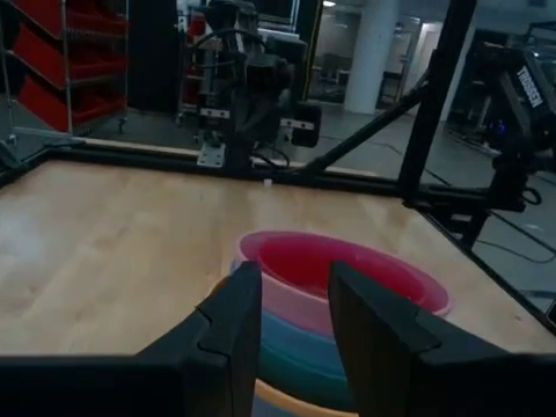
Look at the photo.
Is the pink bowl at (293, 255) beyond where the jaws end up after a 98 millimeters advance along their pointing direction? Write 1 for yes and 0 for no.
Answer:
1
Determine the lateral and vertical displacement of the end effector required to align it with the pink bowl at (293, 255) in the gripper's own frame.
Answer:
right by 13 millimeters and down by 84 millimeters
